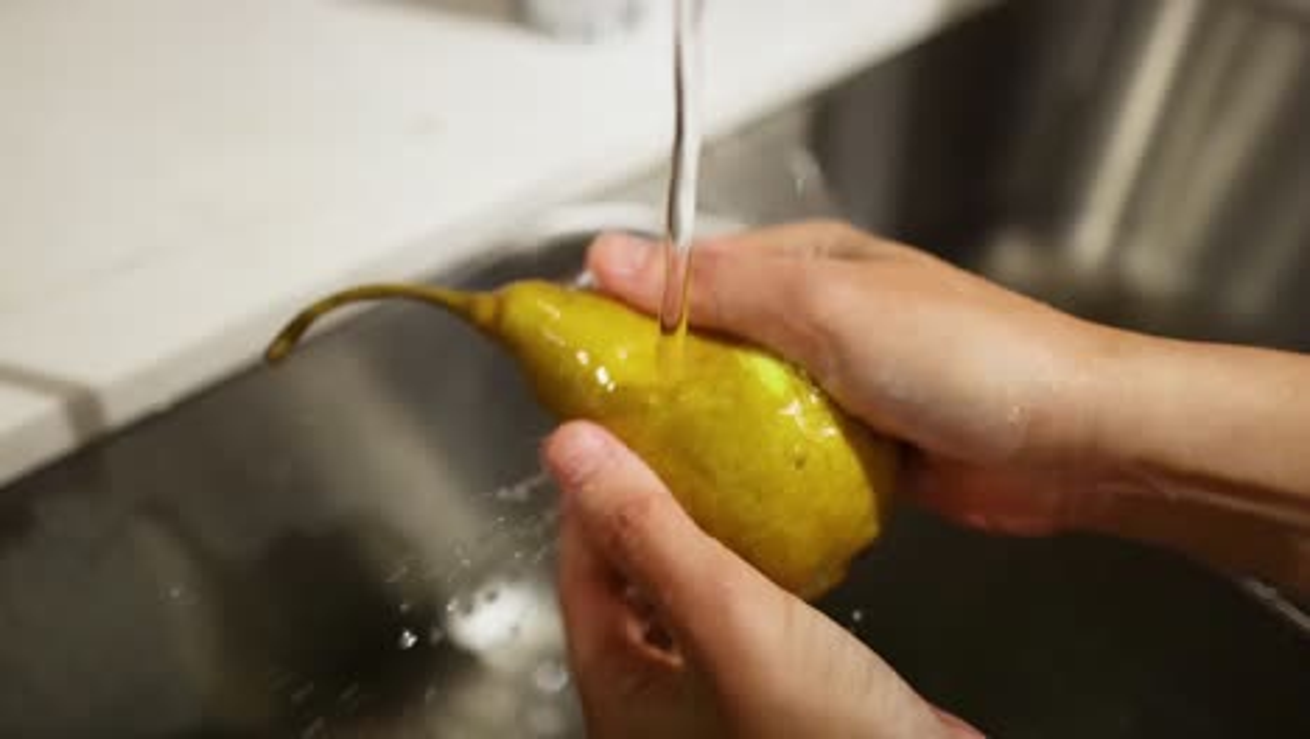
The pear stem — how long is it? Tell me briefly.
Estimated 45 millimeters.
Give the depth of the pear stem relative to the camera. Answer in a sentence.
It's 381 millimeters away.
